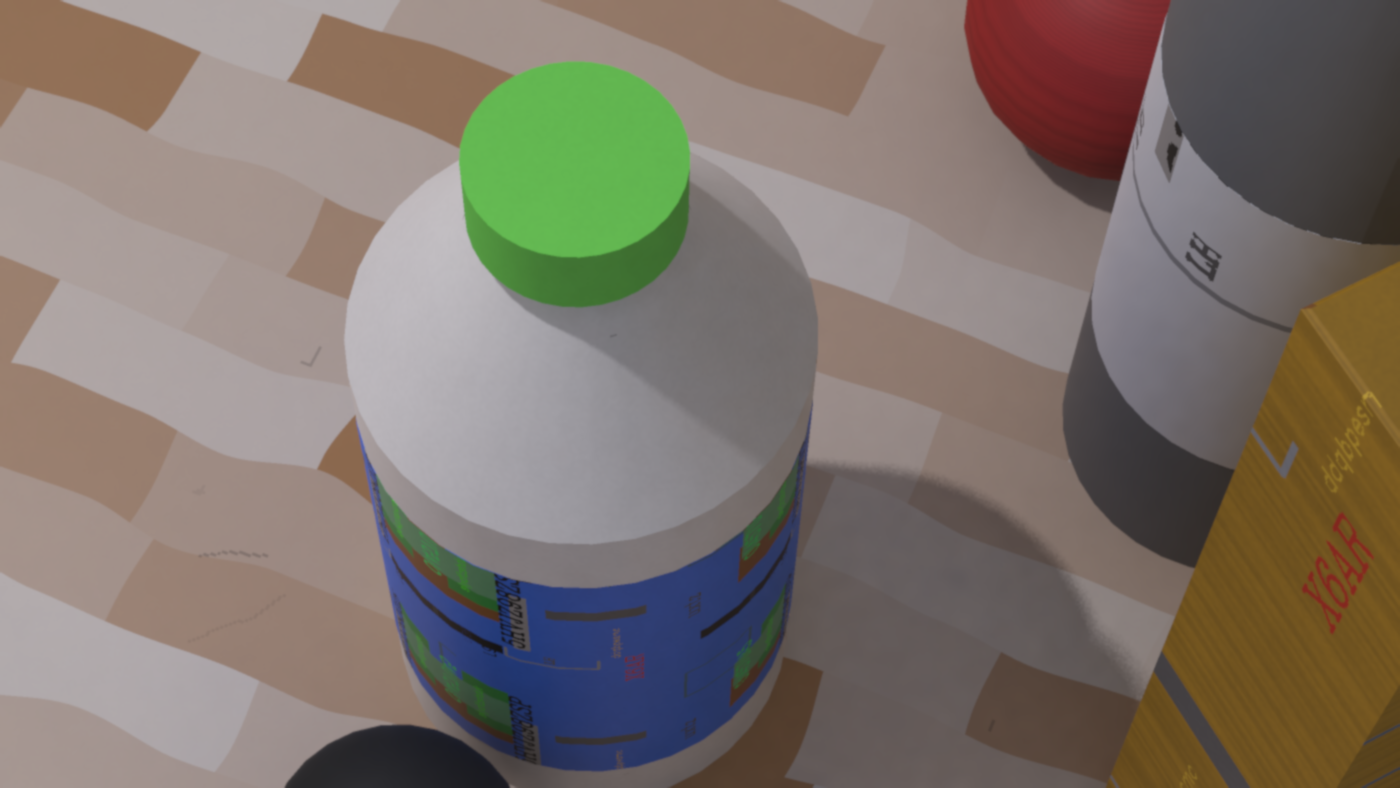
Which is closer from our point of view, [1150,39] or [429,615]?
[429,615]

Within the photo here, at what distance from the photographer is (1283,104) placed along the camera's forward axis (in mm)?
394

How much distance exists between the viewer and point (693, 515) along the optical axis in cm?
40.2

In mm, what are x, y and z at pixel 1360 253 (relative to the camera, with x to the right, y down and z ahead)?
(95, -20, 415)

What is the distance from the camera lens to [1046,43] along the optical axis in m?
0.513

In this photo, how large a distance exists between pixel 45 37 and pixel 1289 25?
27.2 centimetres

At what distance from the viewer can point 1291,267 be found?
423 millimetres

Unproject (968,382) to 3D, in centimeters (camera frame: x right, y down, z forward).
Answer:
(4.9, -0.2, 53.2)

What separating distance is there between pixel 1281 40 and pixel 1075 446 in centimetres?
14.2

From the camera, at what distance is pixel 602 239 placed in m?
0.369

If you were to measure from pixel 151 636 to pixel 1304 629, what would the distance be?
0.217m

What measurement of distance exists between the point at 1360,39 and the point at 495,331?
0.121m

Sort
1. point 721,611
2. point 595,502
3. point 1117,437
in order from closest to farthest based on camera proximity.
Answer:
point 595,502
point 721,611
point 1117,437

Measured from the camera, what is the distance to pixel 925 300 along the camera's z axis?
0.539 metres

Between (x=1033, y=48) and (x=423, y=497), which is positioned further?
(x=1033, y=48)

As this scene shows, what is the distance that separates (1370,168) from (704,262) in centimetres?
9.2

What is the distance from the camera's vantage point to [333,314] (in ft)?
1.759

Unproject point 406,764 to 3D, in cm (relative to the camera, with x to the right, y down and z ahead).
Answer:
(-4.6, 5.8, 45.2)

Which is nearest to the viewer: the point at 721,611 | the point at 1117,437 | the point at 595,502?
the point at 595,502

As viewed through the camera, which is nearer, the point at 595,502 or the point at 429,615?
the point at 595,502

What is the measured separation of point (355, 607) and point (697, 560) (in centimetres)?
11.2

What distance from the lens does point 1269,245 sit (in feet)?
1.380

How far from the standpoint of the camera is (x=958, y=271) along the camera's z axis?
0.543m
